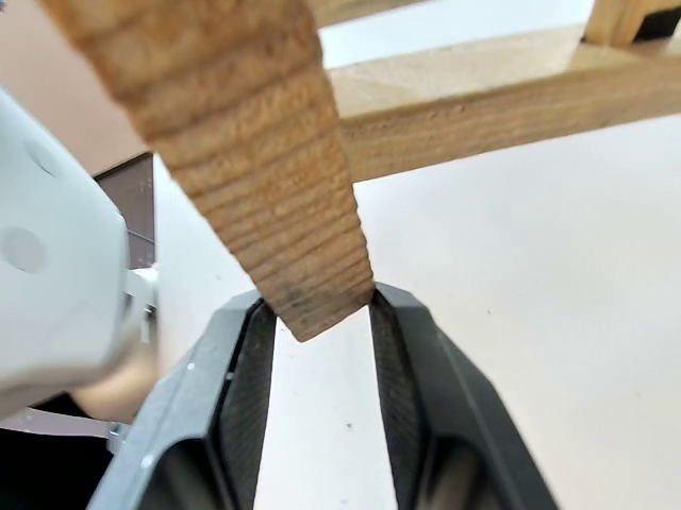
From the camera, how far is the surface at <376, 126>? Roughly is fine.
7 centimetres
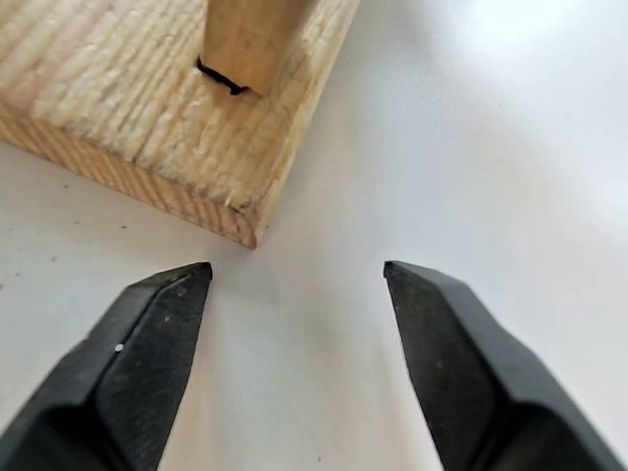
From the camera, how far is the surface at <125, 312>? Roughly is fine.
6 centimetres
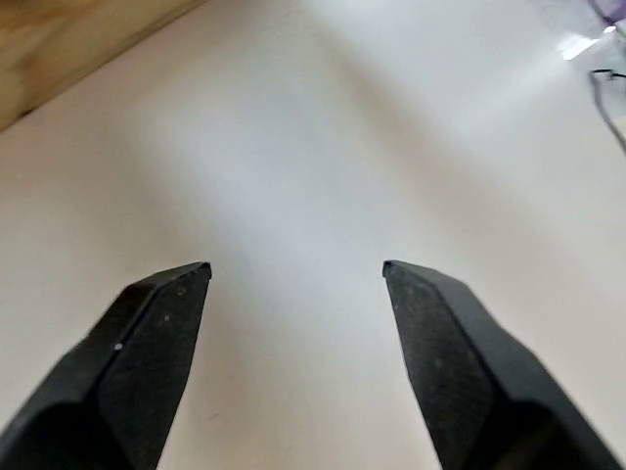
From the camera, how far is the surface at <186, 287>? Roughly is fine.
8 centimetres
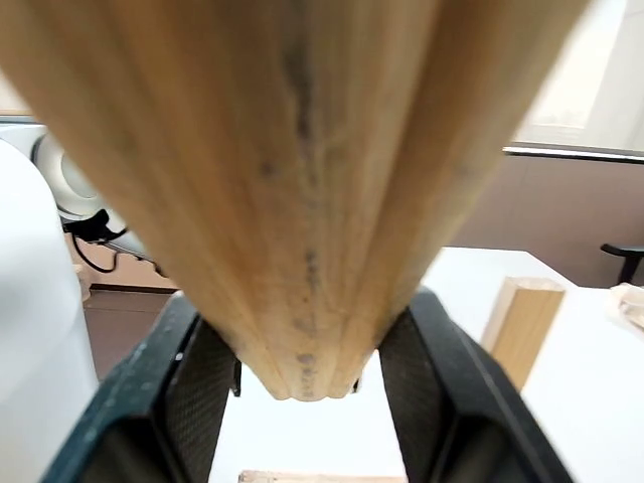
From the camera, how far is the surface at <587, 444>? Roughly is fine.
34 centimetres
